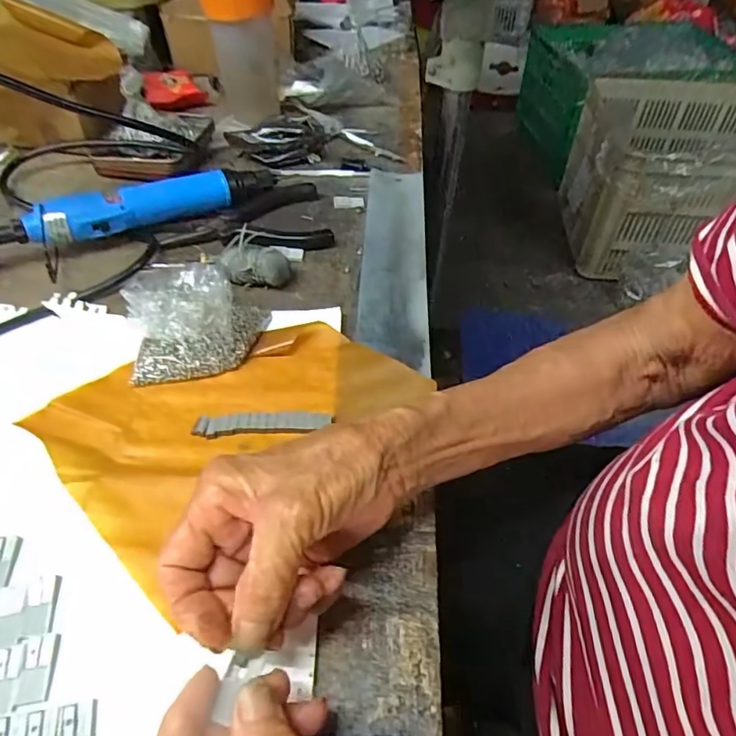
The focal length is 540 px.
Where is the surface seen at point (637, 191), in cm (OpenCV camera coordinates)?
(67.5, -44.4, 136.4)

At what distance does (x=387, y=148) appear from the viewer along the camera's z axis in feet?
1.99

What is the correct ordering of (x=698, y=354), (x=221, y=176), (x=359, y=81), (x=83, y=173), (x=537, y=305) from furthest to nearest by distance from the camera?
(x=537, y=305), (x=359, y=81), (x=83, y=173), (x=221, y=176), (x=698, y=354)

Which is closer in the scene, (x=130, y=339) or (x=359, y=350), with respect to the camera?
(x=359, y=350)

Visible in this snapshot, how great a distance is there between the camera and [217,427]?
1.090 ft

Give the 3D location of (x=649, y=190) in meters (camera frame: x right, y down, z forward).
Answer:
(0.701, -0.442, 1.354)

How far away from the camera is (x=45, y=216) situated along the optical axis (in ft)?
1.42

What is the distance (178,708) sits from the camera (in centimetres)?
18.8

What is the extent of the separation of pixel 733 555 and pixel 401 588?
14.5 cm

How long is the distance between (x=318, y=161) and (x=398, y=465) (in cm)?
43.5

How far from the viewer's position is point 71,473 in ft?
0.98

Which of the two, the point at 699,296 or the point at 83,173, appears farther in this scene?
the point at 83,173

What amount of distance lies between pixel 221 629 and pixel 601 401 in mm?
230

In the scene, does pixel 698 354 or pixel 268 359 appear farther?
pixel 268 359

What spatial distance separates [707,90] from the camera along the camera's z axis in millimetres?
1664

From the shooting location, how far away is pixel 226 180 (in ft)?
1.64

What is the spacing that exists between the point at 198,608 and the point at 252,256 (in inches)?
10.76

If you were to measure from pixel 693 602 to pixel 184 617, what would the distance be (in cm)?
19.6

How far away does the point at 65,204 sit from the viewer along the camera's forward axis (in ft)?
1.46

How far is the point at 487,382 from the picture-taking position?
0.962 feet

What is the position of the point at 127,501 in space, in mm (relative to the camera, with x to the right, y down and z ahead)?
(-127, 71, 287)

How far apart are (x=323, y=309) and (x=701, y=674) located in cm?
30.4

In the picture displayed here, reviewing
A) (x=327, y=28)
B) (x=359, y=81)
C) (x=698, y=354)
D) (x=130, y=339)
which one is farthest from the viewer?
(x=327, y=28)
